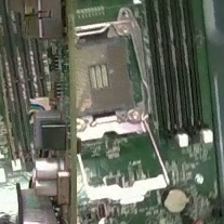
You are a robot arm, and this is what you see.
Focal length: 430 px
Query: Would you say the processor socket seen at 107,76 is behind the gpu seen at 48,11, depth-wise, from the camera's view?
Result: Yes.
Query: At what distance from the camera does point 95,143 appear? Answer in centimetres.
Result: Looks like 36 centimetres.
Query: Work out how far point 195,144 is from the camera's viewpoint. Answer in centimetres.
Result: It's about 38 centimetres away.
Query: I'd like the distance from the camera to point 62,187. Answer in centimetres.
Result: I'd say 13 centimetres.
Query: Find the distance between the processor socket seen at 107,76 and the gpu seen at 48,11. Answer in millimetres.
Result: I'd say 228 millimetres.
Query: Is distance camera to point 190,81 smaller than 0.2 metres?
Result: No.
